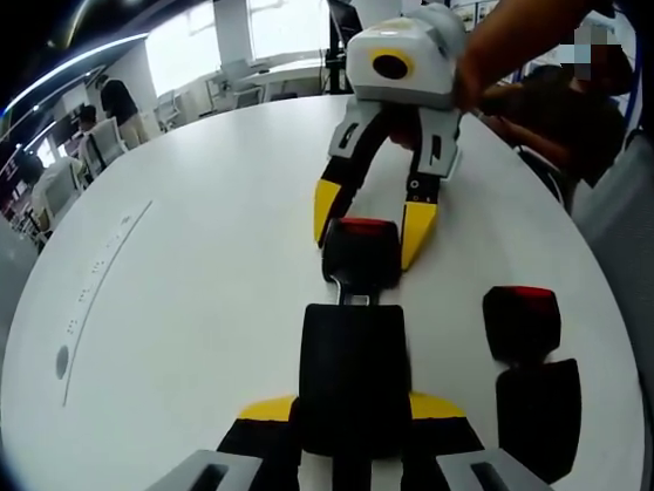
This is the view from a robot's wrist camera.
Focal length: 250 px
What depth does the camera see the point at 183,447 at?
3.7 inches
Let me know the depth of the point at 397,279.
6.3 inches
How distant is the point at 420,145 from the point at 186,257?
8.5 inches
What's the distance from my viewpoint to the point at 271,89?
66.0 inches
